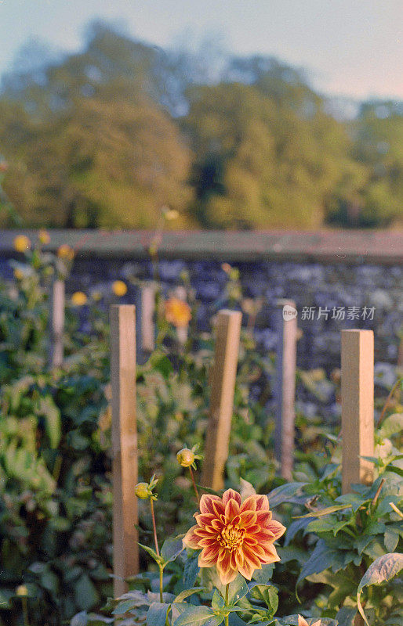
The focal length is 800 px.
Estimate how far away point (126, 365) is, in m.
1.431
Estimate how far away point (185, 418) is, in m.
1.909
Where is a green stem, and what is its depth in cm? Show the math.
Position in the image: (154, 527)
Edge pixels: (150, 498), (157, 555)
Span in the image = sqrt((157 - 150)^2 + (555 - 498)^2) = 57 px
True span: about 8.0 cm
Distance from the camera = focal length * true span / span in the image = 800 * 8.0 / 57 = 112.3 cm
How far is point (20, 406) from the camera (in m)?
1.751
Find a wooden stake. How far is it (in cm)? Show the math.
Position in the image: (125, 443)
Edge pixels: (122, 304), (125, 591)
Span in the image = sqrt((125 - 122)^2 + (591 - 304)^2) = 287 px
True span: about 51.0 cm
Distance from the camera = focal length * true span / span in the image = 800 * 51.0 / 287 = 142.2 cm
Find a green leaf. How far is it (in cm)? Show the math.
Position in the image: (324, 511)
Edge pixels: (294, 519), (350, 505)
Span in the image = sqrt((350 - 294)^2 + (519 - 505)^2) = 58 px
True span: about 8.4 cm
Distance from the camera = focal length * true span / span in the image = 800 * 8.4 / 58 = 115.9 cm
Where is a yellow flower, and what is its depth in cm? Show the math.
Position in the image: (234, 534)
Edge pixels: (187, 531), (279, 537)
Span in the image = sqrt((279 - 187)^2 + (537 - 531)^2) = 92 px
True span: about 11.6 cm
Distance from the camera = focal length * true span / span in the image = 800 * 11.6 / 92 = 100.9 cm
